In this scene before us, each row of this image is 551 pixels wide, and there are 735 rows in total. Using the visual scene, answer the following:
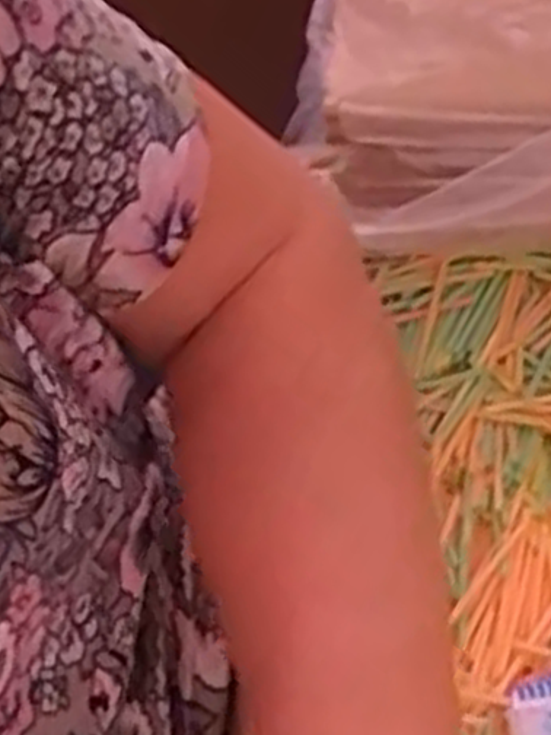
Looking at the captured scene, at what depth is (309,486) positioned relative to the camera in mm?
309

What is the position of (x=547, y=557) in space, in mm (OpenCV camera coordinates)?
(124, 86, 511)

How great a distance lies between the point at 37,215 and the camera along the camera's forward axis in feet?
0.95

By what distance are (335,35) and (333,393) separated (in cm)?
25.5

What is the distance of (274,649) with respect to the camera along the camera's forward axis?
30.9cm

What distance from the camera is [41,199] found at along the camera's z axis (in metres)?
0.29

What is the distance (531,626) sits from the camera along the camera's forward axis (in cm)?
50.0

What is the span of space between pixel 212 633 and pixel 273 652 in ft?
0.32

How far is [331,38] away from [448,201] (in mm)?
95

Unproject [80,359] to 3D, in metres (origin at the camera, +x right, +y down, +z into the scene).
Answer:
(-0.055, -0.003, 0.333)

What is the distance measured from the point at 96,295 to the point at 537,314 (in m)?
0.30

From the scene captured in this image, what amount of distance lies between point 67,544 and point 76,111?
0.12 metres

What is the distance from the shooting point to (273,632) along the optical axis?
311 mm

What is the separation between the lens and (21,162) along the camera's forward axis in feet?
0.92

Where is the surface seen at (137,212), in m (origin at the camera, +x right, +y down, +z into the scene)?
(-0.036, -0.042, 0.301)

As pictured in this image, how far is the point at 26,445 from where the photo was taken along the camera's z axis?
29.0 centimetres

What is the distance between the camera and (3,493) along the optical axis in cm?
28.5

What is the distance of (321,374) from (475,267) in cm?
26.7
